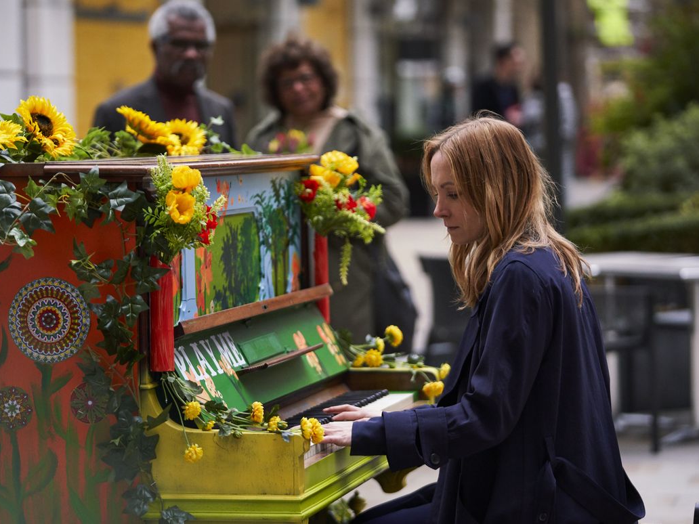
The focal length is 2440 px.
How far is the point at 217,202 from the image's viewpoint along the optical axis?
21.9ft

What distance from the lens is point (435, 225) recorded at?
4242 centimetres

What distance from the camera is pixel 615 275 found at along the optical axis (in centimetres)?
1532

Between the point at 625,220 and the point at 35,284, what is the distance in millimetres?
18428

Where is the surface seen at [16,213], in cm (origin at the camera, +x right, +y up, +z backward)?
(-86, 13, -629)

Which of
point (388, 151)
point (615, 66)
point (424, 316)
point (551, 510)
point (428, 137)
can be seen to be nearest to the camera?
point (551, 510)

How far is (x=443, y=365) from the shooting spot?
8.62 metres

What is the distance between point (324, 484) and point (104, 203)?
961 millimetres

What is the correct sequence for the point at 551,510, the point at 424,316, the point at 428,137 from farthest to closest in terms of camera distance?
the point at 424,316, the point at 428,137, the point at 551,510

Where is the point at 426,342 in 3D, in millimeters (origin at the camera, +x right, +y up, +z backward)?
(523, -546, -16598)

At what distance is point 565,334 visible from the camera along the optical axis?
623 cm

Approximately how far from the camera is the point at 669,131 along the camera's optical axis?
2920 cm

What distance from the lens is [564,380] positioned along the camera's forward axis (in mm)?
6250

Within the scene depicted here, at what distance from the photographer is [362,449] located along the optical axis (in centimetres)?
628

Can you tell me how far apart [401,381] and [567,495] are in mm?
2392

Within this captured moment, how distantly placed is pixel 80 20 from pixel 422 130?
88.5 feet

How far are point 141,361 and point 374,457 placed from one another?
130 centimetres

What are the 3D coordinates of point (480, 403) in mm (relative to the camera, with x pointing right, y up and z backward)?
(326, -353, -6069)

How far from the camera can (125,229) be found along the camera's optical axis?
633 centimetres

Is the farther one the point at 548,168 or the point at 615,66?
the point at 615,66

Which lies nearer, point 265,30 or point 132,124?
point 132,124

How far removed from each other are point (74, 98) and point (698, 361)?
1171 centimetres
